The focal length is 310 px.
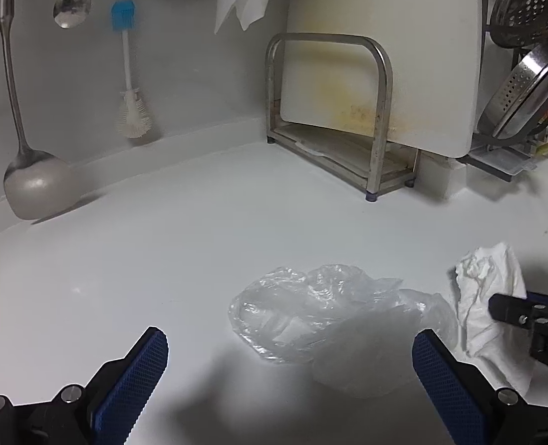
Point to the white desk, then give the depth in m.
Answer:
[190, 235], 0.273 m

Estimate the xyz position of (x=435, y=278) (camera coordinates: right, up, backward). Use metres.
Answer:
(0.130, -0.043, -0.219)

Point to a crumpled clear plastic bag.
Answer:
[320, 310]

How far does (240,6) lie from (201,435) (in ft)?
1.263

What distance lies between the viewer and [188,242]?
26.5cm

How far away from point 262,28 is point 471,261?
1.285ft

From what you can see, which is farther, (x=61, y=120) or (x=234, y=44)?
(x=234, y=44)

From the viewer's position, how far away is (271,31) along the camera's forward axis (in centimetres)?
38.2

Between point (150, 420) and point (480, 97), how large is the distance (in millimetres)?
413

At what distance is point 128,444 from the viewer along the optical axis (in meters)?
0.119

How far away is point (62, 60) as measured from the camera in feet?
0.858

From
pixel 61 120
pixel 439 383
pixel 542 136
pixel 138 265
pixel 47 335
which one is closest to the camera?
pixel 439 383

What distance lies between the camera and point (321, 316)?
0.195 metres

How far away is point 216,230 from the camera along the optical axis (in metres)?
0.278

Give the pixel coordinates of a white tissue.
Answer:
(485,300)

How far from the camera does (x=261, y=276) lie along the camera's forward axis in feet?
0.752

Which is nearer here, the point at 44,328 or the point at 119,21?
the point at 44,328

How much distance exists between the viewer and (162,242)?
0.266 m

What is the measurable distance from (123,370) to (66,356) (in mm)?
140

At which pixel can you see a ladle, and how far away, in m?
(33,180), 0.255 m

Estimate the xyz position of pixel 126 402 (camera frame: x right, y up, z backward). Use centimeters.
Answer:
(-4.5, -5.2, -7.1)
